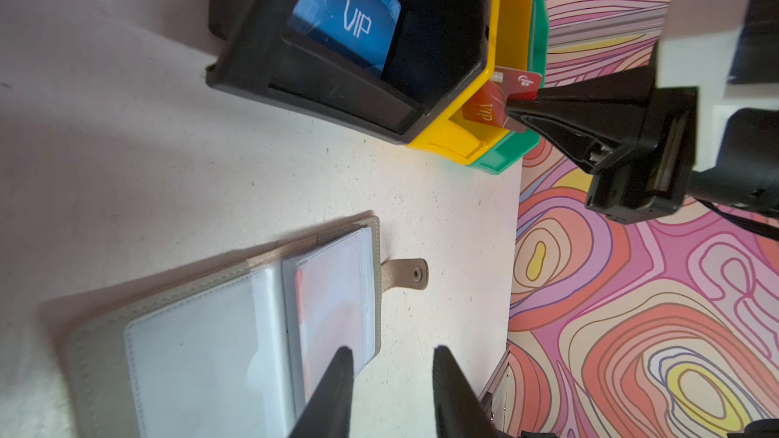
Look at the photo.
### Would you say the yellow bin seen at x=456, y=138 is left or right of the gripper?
right

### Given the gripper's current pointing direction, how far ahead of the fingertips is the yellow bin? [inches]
roughly 6.5 inches

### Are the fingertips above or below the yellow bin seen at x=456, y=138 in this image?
below

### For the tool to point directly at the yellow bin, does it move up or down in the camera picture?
up

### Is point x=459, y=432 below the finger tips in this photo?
yes

